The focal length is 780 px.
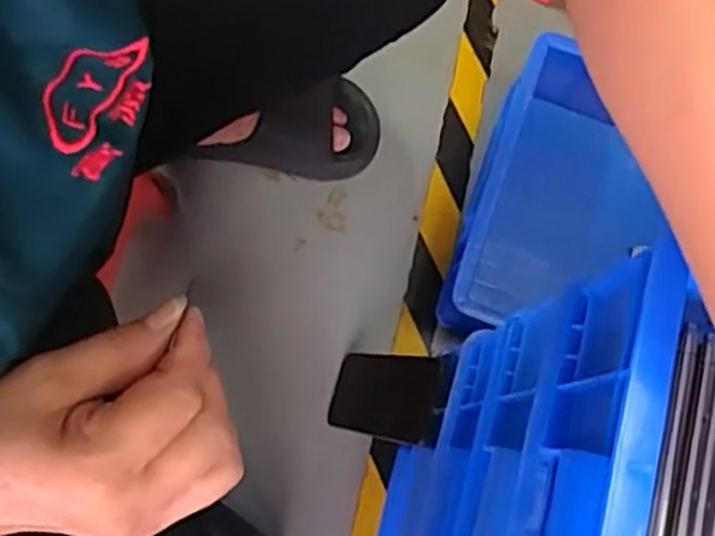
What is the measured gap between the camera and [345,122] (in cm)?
79.1

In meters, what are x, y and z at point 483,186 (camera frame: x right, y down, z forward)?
(0.126, -0.081, 0.780)

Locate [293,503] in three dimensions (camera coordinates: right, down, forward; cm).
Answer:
(-6.2, 23.0, 76.1)

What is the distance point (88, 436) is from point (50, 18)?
0.476ft

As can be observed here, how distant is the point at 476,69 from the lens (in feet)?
2.91

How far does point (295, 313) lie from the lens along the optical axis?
804 millimetres

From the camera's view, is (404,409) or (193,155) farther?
(193,155)

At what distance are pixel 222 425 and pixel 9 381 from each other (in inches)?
3.26

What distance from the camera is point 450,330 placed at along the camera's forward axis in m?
0.82

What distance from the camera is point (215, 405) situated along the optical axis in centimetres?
31.6

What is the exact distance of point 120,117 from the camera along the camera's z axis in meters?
0.29

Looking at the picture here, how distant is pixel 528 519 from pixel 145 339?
0.20m

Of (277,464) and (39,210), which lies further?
(277,464)

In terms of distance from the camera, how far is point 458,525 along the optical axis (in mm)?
508

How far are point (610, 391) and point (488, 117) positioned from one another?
540 mm

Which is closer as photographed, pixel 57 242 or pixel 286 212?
pixel 57 242

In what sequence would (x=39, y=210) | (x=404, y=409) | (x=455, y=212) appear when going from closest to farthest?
(x=39, y=210), (x=404, y=409), (x=455, y=212)

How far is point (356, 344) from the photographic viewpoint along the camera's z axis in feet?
2.62

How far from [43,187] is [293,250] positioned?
54.9 centimetres

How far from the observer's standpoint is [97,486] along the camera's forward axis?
0.28 meters

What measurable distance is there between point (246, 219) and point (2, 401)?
1.775 ft

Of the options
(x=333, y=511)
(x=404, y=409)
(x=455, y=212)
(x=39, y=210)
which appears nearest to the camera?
(x=39, y=210)

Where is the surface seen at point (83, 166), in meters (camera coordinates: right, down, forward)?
(-0.101, -0.037, 0.287)
